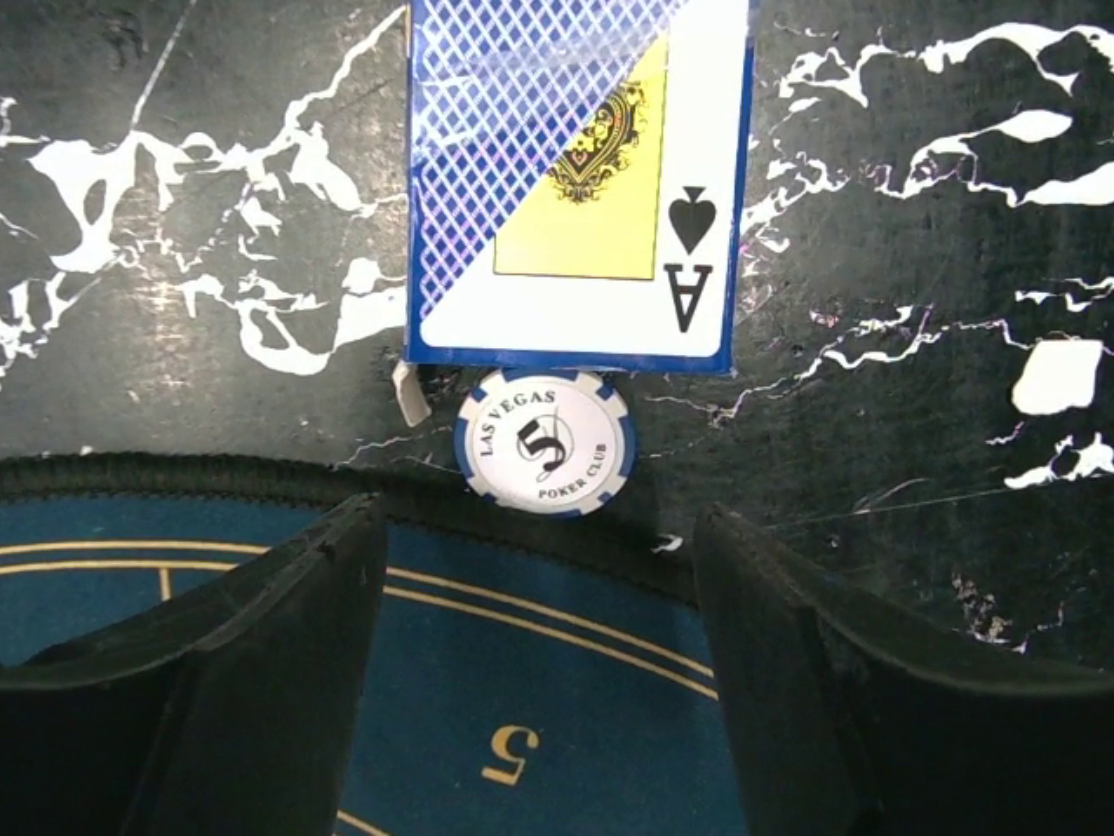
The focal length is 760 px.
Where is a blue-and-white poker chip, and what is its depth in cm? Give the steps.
Position in the image: (543, 427)
Opposite edges: (454, 440), (634, 445)
Size in pixels = sqrt((634 - 454)^2 + (445 - 440)^2) = 180 px
Actual size: about 3.9 cm
Depth = focal length * actual size / size in pixels = 760 * 3.9 / 180 = 16.5 cm
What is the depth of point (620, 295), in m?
0.148
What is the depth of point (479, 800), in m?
0.187
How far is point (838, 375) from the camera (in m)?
0.173
